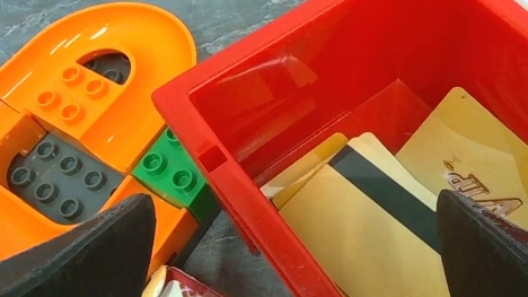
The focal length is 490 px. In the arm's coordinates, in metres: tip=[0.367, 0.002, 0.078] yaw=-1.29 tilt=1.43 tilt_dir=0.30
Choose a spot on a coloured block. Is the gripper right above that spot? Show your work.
Coloured block: pixel (168, 173)
Going straight down, the gripper lands at: (307, 256)
Gap right in the picture ≈ -0.057 m
Gap up in the picture ≈ 0.033 m
Picture right, in the arm's axes = (cos(yaw), sin(yaw)) = (cos(-1.29), sin(-1.29)) = (0.277, -0.961)
Picture up, in the arm's axes = (-sin(yaw), cos(yaw)) = (0.961, 0.277)
Move = gap right × picture right + gap up × picture up = -0.057 × (0.277, -0.961) + 0.033 × (0.961, 0.277) = (0.016, 0.064) m
Goal = tip + move = (0.367, 0.002) + (0.016, 0.064) = (0.383, 0.066) m
Length of the move = √(0.016² + 0.064²) = 0.066 m
Lined up (within 0.02 m)? 0.066 ≥ 0.02, so no
